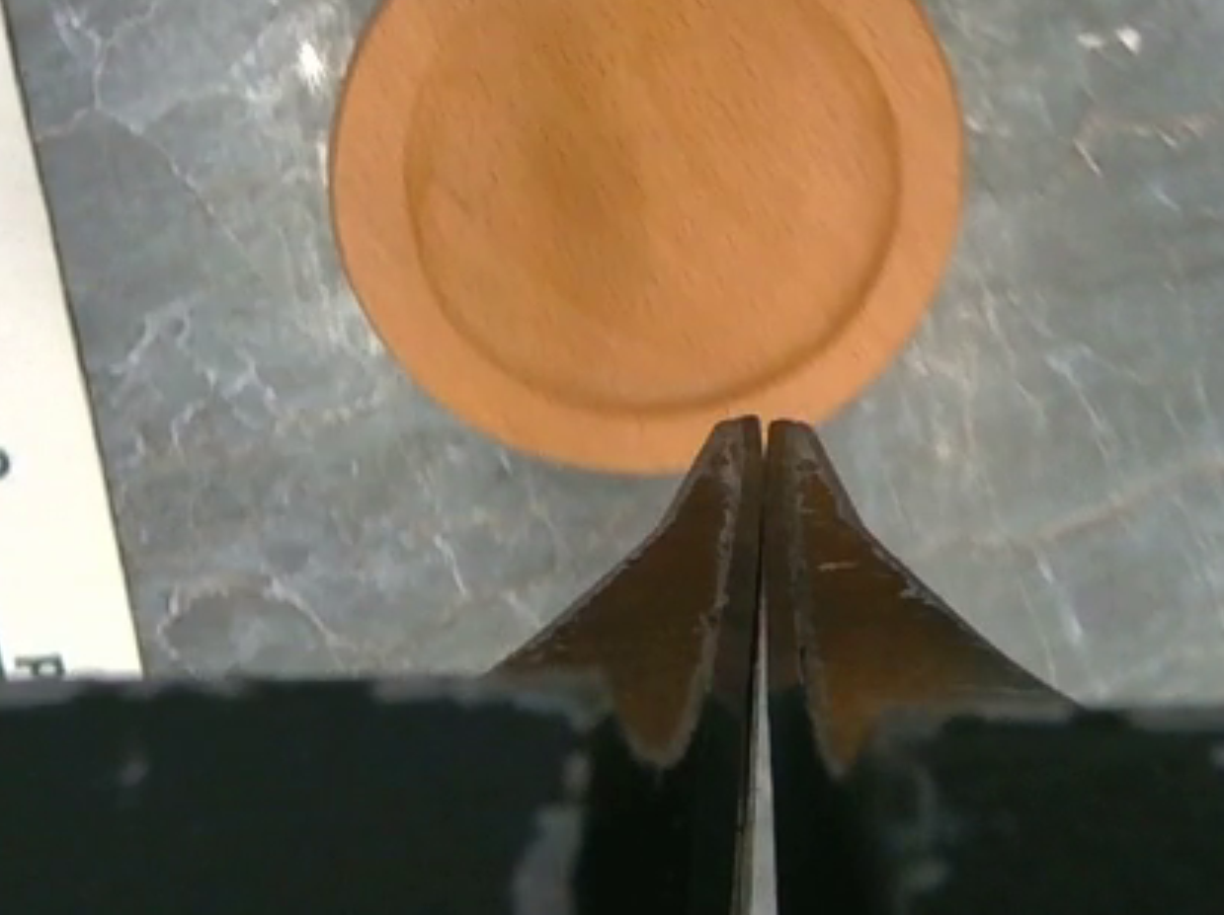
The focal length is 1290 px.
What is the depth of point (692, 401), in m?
0.196
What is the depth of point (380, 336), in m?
0.183
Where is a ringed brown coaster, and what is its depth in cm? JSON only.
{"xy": [653, 119], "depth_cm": 17.9}
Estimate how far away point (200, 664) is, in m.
0.206
